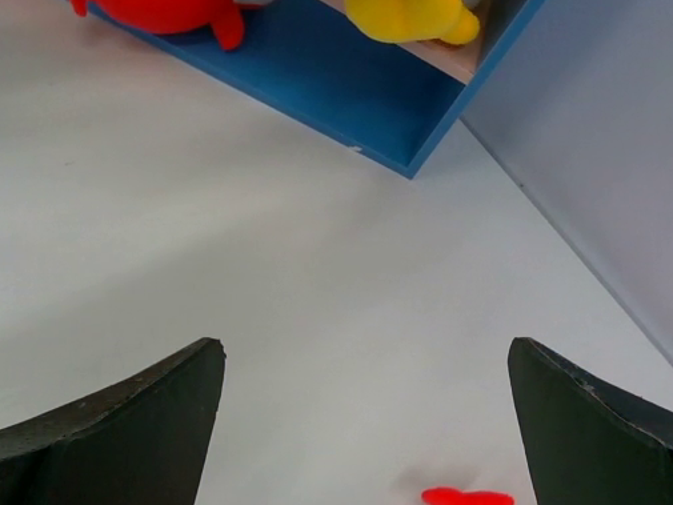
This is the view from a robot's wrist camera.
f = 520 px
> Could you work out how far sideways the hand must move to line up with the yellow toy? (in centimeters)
3.9 cm to the right
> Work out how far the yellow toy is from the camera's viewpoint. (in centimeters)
roughly 38.0 cm
